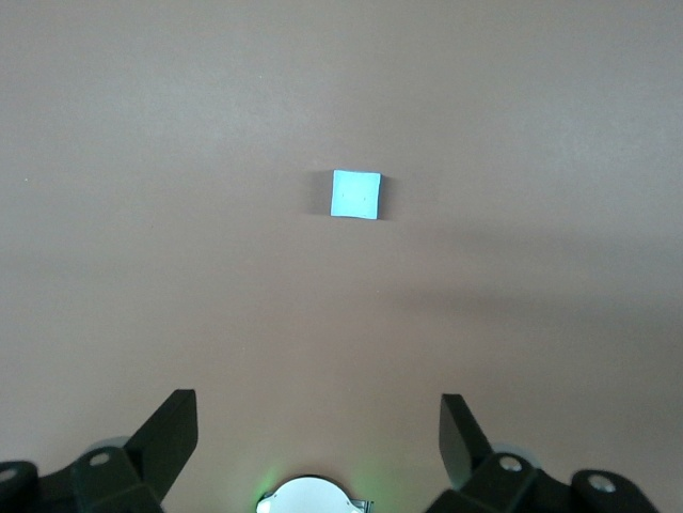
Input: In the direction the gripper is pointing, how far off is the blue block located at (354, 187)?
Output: 0.389 metres
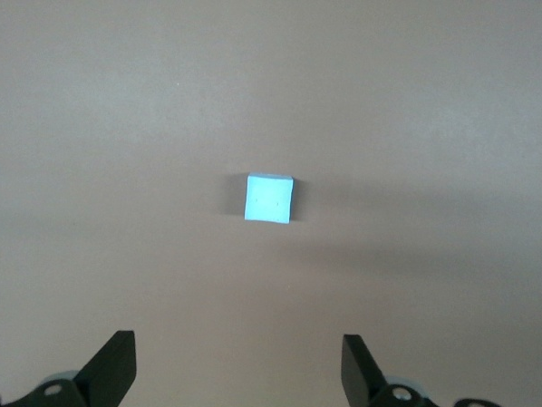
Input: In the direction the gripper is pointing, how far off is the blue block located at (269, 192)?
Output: 0.317 metres
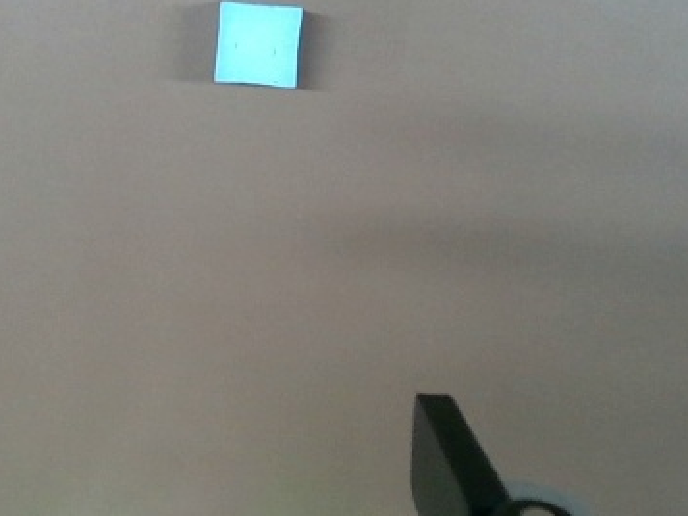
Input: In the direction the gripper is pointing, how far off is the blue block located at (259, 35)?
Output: 0.402 metres
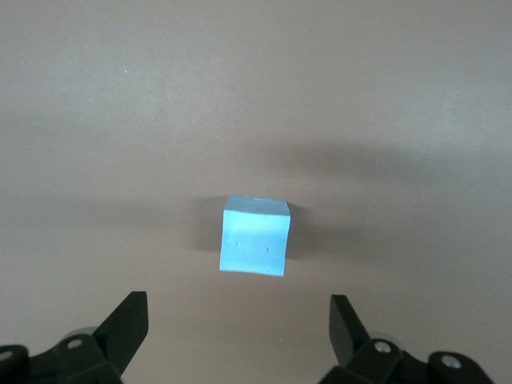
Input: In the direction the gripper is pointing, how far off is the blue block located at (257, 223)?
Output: 0.126 metres
